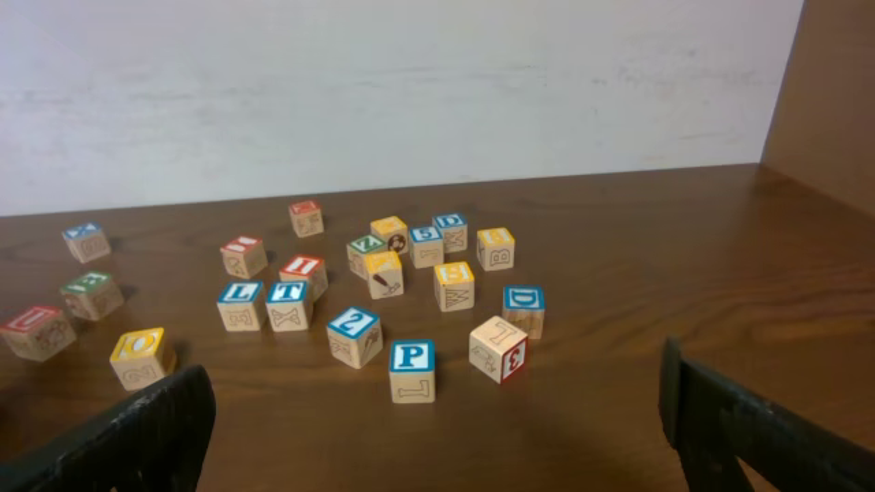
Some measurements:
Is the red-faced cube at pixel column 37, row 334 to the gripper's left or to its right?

left

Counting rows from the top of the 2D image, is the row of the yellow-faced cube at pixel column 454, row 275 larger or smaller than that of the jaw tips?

smaller

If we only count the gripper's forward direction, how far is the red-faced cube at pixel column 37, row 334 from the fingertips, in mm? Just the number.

205

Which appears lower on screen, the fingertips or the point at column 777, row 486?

the point at column 777, row 486

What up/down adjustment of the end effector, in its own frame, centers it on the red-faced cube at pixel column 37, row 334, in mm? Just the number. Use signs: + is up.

-133

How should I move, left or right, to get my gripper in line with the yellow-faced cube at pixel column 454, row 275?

right

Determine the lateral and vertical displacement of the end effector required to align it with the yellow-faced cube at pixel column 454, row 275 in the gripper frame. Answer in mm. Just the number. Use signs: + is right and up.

16, -109

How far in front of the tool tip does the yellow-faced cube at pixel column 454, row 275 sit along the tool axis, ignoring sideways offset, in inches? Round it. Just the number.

10

